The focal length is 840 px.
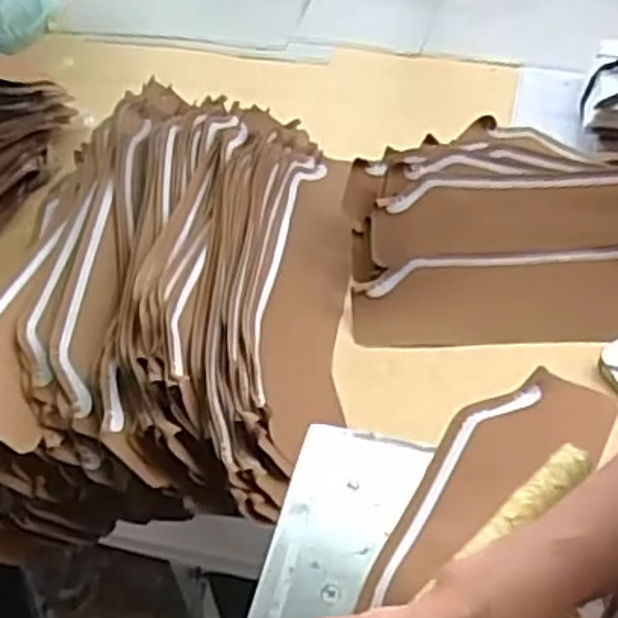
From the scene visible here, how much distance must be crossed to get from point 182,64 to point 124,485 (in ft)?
2.393

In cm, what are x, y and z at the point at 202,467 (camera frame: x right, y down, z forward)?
(-8.3, 12.2, 65.7)

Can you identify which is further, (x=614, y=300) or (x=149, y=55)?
(x=149, y=55)

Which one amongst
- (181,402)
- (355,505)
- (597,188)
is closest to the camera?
(355,505)

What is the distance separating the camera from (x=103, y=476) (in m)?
0.644

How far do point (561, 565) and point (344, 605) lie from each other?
17.0 centimetres

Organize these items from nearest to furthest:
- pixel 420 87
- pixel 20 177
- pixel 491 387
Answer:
pixel 491 387
pixel 20 177
pixel 420 87

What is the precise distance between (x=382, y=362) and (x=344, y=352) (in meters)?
0.037

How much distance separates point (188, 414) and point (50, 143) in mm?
521

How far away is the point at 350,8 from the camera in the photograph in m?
1.272

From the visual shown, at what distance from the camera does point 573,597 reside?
37.4 cm

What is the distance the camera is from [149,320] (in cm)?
67.3

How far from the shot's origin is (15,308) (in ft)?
2.426

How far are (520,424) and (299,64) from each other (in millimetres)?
730

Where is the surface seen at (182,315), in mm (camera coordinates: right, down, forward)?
(-104, 5, 694)

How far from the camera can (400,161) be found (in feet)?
2.818

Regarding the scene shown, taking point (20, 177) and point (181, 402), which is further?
point (20, 177)

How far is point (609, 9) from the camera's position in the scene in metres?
1.438

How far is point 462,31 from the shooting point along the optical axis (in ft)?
4.494

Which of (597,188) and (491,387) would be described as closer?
(491,387)

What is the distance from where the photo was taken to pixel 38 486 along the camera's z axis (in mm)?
657

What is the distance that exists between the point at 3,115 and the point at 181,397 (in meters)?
0.459

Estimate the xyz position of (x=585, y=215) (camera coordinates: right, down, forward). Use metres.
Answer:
(0.275, -0.093, 0.839)
